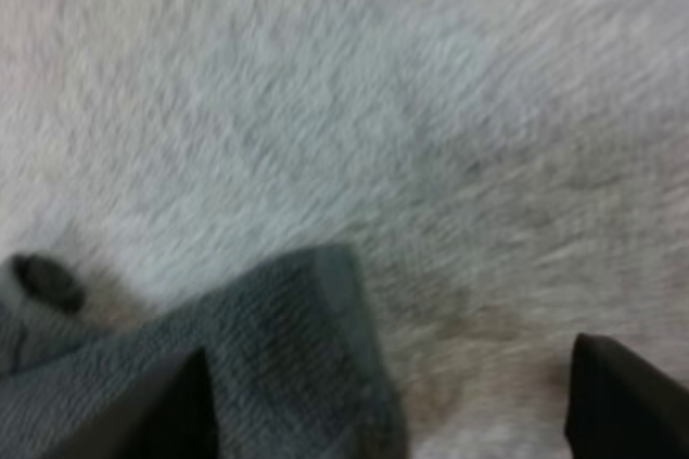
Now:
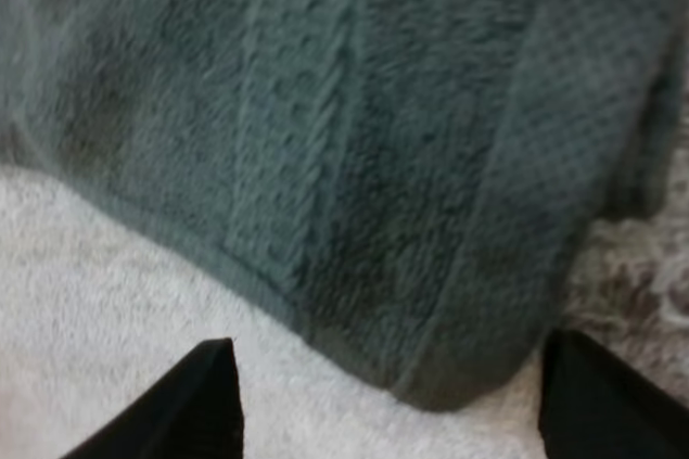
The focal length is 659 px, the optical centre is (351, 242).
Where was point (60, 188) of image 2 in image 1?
out of view
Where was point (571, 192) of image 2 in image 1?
out of view
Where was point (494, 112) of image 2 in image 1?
out of view
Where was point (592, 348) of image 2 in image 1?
on the gripper
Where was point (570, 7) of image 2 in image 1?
out of view
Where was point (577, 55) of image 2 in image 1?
out of view
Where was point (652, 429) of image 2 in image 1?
on the gripper
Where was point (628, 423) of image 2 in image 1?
on the gripper
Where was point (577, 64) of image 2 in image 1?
out of view
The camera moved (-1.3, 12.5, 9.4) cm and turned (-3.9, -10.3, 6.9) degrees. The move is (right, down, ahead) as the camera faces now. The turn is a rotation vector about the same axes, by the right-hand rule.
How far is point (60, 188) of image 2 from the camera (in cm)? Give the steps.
Match in image 1: out of view, so can't triangulate
Depth ≈ 19.5 cm
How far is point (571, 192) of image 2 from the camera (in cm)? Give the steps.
Match in image 1: out of view, so can't triangulate
Depth ≈ 9.8 cm
